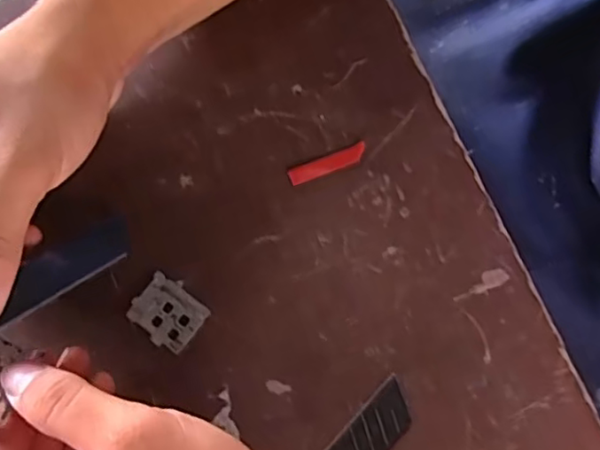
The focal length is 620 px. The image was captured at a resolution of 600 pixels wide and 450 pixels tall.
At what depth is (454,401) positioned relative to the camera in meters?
0.262

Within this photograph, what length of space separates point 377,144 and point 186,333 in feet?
0.396

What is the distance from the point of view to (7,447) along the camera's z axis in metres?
0.215

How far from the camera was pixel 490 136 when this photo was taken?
1.409 feet

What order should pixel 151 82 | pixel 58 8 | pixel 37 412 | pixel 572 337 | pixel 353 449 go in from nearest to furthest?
pixel 37 412 → pixel 58 8 → pixel 353 449 → pixel 151 82 → pixel 572 337

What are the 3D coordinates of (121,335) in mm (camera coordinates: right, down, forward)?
(-76, 47, 260)

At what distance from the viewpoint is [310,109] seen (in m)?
0.290

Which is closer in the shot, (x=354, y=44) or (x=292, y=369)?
(x=292, y=369)

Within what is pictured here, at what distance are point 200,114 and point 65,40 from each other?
7.8 cm

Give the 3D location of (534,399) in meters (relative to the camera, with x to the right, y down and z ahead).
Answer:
(0.097, 0.073, 0.264)

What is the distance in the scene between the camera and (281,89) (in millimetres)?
292

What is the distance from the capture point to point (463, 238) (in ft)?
0.914

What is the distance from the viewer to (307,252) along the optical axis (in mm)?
273

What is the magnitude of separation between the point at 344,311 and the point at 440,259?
4.8cm

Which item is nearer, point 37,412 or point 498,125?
point 37,412

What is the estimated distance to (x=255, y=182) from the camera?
0.280m

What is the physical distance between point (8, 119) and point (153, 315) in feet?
0.333

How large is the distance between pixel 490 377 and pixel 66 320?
18.1 cm

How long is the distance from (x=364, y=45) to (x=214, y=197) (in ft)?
0.337

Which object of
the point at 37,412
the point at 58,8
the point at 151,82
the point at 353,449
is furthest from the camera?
the point at 151,82

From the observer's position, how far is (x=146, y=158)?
0.277m

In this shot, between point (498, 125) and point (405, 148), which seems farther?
point (498, 125)

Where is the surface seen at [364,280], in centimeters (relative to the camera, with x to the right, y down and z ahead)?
(2.8, 2.4, 27.2)
